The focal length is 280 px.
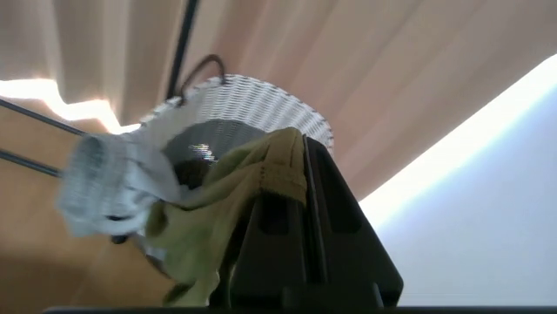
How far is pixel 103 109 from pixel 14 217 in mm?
403

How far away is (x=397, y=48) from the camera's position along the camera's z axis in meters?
0.760

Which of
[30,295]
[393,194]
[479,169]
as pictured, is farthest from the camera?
[393,194]

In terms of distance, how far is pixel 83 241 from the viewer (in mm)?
704

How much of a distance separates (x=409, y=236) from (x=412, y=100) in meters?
0.439

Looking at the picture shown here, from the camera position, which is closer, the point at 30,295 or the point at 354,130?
the point at 30,295

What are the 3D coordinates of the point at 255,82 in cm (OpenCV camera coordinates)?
(-5.2, -18.4, 68.9)

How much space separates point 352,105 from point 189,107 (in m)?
0.513

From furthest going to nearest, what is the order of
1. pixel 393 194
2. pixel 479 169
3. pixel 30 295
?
pixel 393 194, pixel 479 169, pixel 30 295

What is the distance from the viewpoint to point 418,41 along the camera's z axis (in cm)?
73.9

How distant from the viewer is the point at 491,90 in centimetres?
75.1

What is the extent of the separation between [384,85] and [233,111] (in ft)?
1.462

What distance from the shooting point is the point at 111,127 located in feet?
3.001

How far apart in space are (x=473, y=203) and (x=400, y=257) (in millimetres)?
294

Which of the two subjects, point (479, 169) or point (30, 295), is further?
point (479, 169)

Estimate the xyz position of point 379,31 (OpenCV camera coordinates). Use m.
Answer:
(0.274, -0.337, 0.750)

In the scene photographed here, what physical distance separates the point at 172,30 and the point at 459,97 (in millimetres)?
808

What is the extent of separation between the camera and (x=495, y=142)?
0.755m

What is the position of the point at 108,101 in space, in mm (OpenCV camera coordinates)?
(-567, -191, 945)

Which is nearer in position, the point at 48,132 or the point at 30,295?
the point at 30,295

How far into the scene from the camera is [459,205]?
802 millimetres

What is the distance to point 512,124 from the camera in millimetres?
731

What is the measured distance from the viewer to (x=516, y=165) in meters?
0.704
